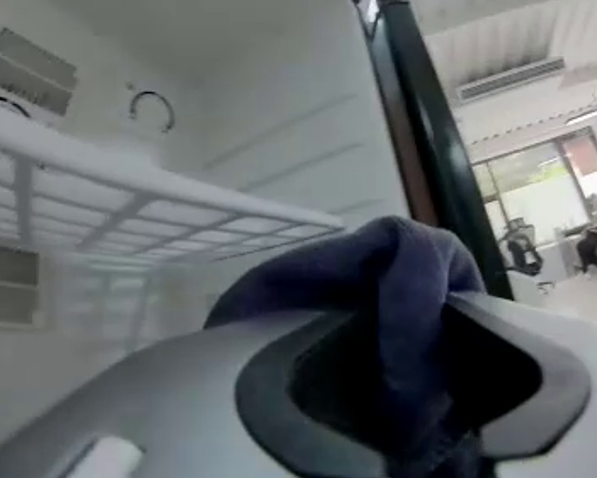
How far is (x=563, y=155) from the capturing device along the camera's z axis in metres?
2.520

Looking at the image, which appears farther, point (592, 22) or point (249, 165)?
point (592, 22)

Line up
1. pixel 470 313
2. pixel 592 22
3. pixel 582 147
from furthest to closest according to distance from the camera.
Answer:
pixel 582 147 → pixel 592 22 → pixel 470 313

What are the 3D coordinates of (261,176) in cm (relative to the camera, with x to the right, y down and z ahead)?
(-2.7, -4.3, 18.5)

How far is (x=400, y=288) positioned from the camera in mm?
89

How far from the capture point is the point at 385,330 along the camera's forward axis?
0.315ft

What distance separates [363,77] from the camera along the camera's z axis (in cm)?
14.0

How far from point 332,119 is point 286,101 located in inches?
1.85

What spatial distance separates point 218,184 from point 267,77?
0.094 meters

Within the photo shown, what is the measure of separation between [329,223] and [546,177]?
4804 millimetres

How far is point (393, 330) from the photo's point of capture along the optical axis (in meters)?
0.095

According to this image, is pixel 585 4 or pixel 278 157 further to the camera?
pixel 585 4

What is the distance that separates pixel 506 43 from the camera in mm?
1464

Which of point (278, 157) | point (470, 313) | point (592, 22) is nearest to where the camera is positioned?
point (470, 313)

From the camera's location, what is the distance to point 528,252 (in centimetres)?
271.1

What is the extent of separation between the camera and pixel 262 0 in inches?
6.56

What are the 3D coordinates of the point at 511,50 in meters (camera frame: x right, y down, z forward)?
(2.074, -1.908, 1.532)

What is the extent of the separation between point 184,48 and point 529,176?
15.776 ft

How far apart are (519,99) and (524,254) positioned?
220.7 cm

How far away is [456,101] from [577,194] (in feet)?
9.219

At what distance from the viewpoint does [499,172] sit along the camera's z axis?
3.358 m

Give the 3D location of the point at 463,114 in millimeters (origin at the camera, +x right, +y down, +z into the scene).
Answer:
(1981, -1506, 2464)

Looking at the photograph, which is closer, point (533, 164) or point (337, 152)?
point (337, 152)
